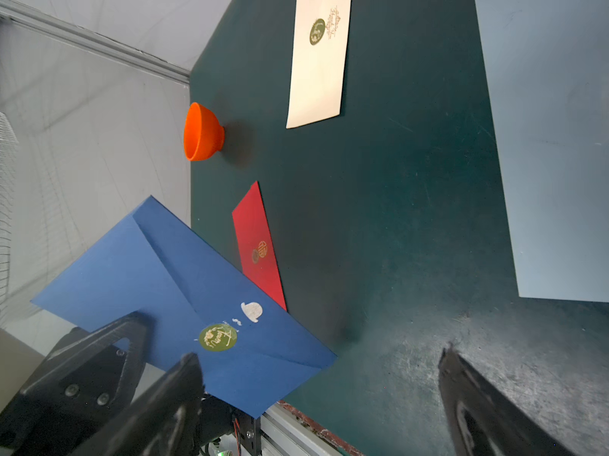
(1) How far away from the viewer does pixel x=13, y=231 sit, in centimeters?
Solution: About 55.1cm
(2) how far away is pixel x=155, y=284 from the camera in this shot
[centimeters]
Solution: About 19.0cm
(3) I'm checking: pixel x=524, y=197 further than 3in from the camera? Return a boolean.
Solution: True
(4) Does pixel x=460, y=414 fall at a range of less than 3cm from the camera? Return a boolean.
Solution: False
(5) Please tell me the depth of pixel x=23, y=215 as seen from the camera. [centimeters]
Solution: About 55.9cm
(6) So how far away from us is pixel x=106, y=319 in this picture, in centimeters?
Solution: About 19.6cm
